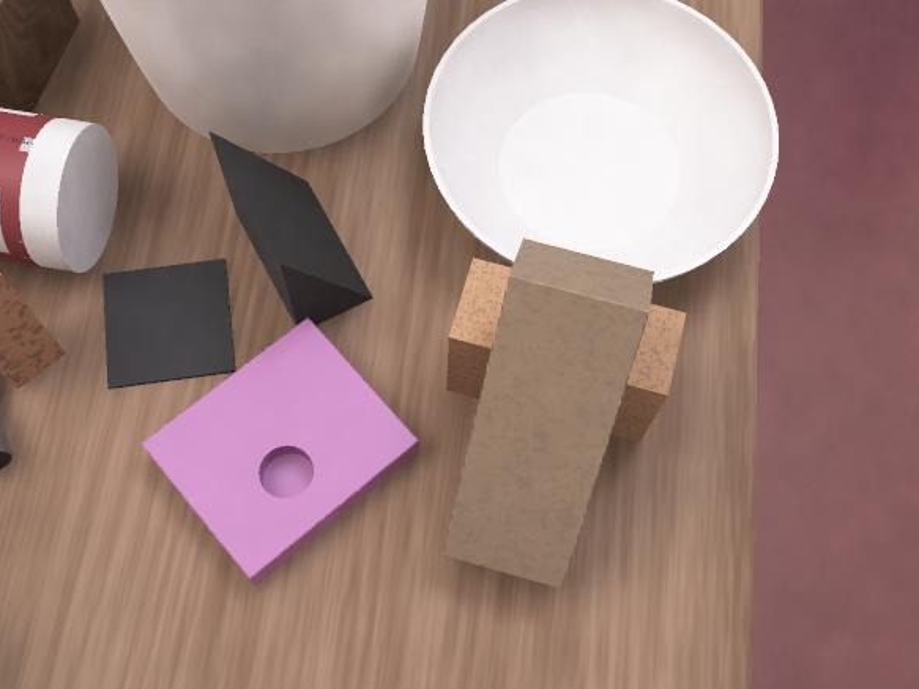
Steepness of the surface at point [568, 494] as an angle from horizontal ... 51 deg
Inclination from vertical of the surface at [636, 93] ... 56 deg
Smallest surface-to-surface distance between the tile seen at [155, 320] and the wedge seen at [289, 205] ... 0.014 m
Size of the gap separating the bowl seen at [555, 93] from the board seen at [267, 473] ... 0.072 m
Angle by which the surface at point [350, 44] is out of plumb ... 4 deg
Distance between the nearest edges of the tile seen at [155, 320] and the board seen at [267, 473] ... 0.005 m
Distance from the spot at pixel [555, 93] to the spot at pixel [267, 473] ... 0.220 m
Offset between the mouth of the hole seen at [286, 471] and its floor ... 0.011 m
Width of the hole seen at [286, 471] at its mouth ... 0.022 m
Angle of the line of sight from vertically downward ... 23 deg
